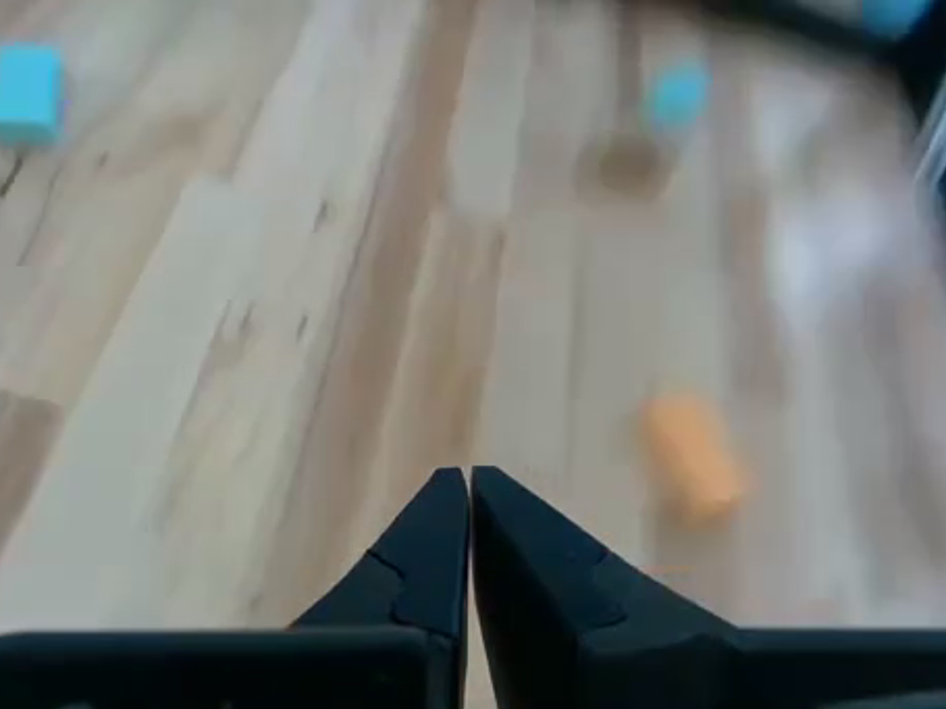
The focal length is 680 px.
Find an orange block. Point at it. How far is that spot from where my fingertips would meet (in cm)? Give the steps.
Where the fingertips would meet: pixel (466, 499), depth ≈ 11.0 cm
Orange block: pixel (699, 468), depth ≈ 32.2 cm
Forward = object depth − fingertip depth = 32.2 − 11.0 = 21.2 cm
Right of the fingertips ≈ 13.2 cm
Down from the fingertips ≈ 2.3 cm
Total distance = √(forward² + right² + down²) = √(21.2² + 13.2² + 2.3²) = 25.1 cm
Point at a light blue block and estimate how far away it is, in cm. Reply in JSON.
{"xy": [30, 69], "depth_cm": 35.5}
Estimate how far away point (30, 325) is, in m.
0.301
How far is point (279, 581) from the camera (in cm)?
27.1
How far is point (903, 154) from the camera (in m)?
0.527
